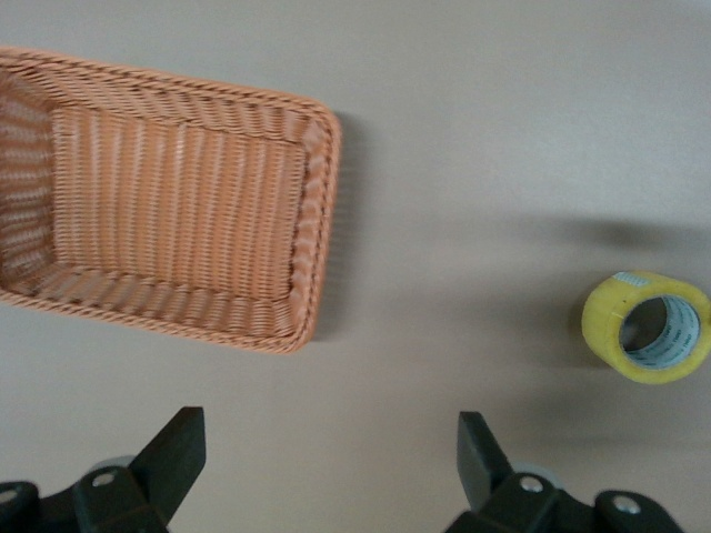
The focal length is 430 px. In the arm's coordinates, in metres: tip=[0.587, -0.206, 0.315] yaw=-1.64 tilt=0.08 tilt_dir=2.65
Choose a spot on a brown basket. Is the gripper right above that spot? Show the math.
Brown basket: at (317, 222)
Going straight down, the gripper lands at: (359, 281)
Error right in the picture ~ -0.036 m
Error up in the picture ~ 0.069 m
Picture right, in the arm's axes = (cos(yaw), sin(yaw)) = (cos(-1.64), sin(-1.64)) = (-0.069, -0.998)
Picture up, in the arm's axes = (-sin(yaw), cos(yaw)) = (0.998, -0.069)
Move = error right * picture right + error up * picture up = -0.036 * (-0.069, -0.998) + 0.069 * (0.998, -0.069) = (0.071, 0.031) m
Goal = tip + move = (0.587, -0.206) + (0.071, 0.031) = (0.658, -0.175) m
Length of the move = sqrt(0.071**2 + 0.031**2) = 0.077 m
Lined up (within 0.02 m)? 0.077 >= 0.02, so no
